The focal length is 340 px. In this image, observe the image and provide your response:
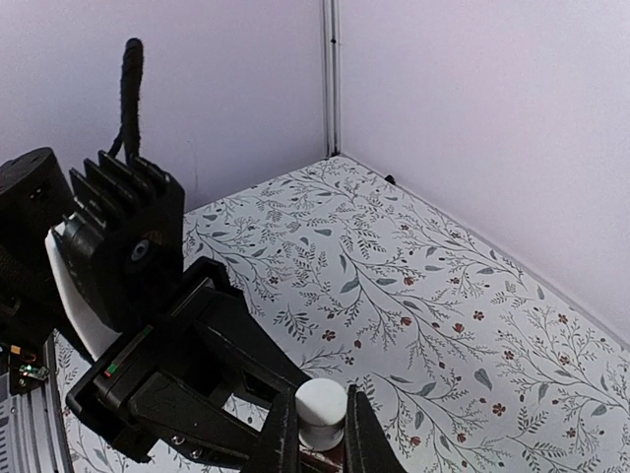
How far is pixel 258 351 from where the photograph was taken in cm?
12.5

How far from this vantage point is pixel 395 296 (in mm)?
466

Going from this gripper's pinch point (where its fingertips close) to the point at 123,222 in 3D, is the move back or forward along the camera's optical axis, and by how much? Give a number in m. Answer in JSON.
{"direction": "back", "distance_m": 0.023}

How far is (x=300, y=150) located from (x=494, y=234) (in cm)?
49.7

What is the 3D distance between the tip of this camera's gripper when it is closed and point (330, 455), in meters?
0.027

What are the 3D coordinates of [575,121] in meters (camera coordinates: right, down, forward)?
(0.356, -0.154, 0.348)

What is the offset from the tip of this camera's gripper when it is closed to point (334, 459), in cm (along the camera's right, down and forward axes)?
(0.5, 2.7, 0.7)

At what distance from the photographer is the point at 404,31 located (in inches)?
20.67

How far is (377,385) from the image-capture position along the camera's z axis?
1.185 ft

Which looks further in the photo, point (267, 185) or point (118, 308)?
point (267, 185)

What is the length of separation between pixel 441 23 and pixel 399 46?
0.109 metres

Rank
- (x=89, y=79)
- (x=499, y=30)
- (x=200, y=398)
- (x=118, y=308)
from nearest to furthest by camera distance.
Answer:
(x=118, y=308), (x=200, y=398), (x=499, y=30), (x=89, y=79)

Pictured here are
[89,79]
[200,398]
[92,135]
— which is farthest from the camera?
[92,135]

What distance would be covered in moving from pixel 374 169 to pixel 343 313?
428mm

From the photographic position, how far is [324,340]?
416 mm

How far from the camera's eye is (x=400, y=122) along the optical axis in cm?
64.0

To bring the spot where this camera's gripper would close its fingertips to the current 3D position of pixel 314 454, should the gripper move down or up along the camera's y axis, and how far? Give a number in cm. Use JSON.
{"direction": "down", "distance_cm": 2.4}

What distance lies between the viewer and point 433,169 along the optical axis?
61.9 cm

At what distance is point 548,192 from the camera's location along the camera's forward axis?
426 mm

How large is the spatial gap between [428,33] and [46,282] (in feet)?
2.003

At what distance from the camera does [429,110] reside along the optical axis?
56.6 cm

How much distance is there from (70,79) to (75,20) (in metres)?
0.105

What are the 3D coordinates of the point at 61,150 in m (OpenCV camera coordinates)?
(-0.466, -0.154, 0.479)

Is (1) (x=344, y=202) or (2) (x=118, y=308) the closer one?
(2) (x=118, y=308)

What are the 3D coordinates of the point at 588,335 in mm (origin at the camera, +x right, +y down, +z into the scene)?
(407, 151, 371)

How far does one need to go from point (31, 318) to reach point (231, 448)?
0.547 ft
